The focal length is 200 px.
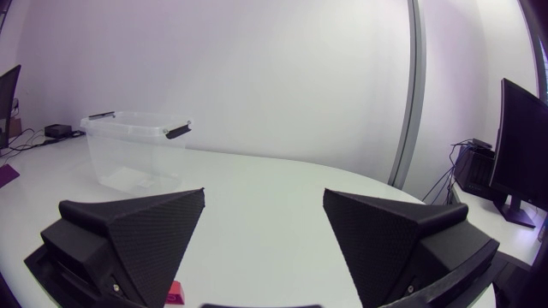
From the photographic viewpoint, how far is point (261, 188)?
0.53 metres

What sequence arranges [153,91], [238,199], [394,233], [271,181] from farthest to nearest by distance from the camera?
[153,91] → [271,181] → [238,199] → [394,233]

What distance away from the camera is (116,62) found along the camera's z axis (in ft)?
2.21

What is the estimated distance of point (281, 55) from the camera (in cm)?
71.7

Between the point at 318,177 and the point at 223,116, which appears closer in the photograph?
the point at 318,177

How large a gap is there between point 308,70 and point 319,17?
249 mm

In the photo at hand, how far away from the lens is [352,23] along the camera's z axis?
677 mm

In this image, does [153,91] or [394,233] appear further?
[153,91]

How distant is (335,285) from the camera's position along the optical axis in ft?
0.74

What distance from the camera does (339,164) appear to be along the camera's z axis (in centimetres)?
84.8

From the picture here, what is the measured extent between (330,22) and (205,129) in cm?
70.1

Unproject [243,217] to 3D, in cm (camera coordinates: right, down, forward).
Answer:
(-4.8, 15.7, 39.3)

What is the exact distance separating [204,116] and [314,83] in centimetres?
47.4

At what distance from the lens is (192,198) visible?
0.09 m

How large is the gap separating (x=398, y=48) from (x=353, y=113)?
434mm

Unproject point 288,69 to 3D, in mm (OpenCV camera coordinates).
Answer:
(87, -296, 734)

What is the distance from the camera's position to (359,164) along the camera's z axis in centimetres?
85.1

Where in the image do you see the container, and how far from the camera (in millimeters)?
(136,150), 339 millimeters
